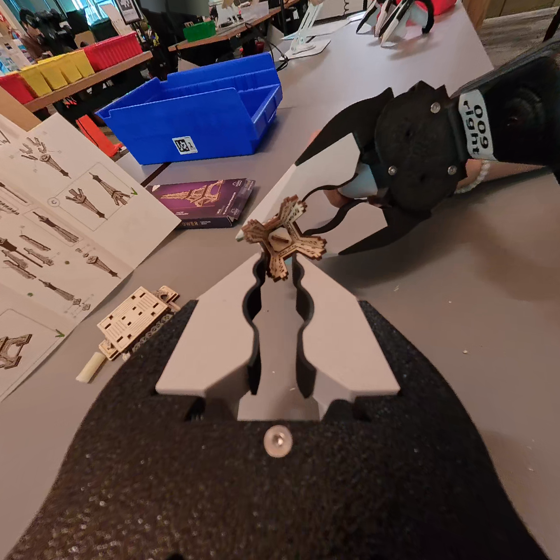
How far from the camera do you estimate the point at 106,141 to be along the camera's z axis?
2734mm

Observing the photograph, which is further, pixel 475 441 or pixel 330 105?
pixel 330 105

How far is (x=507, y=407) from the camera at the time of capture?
0.144 metres

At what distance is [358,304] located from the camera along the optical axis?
0.309 feet

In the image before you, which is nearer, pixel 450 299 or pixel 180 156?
pixel 450 299

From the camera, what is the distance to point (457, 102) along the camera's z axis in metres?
0.144

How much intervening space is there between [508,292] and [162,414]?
0.249 metres

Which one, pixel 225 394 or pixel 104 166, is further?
pixel 104 166

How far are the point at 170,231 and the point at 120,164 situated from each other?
0.365 metres

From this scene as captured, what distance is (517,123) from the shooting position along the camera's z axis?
0.103 meters

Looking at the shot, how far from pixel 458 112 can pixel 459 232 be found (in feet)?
0.408

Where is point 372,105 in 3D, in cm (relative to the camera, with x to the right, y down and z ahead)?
(5.8, -10.9, 14.6)

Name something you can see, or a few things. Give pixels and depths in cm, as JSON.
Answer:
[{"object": "purple box", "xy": [203, 203], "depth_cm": 32.6}, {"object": "glossy blue bin", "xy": [194, 118], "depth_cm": 39.3}, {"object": "grey table", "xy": [439, 333], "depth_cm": 17.9}, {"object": "small cream stick", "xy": [91, 366], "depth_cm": 21.1}]

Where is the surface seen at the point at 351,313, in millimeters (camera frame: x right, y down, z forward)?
(27, 13, 90)

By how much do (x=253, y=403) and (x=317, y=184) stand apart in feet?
0.534

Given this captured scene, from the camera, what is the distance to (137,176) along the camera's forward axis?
473 millimetres

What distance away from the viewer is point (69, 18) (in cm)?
307.0

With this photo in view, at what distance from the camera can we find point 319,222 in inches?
11.18
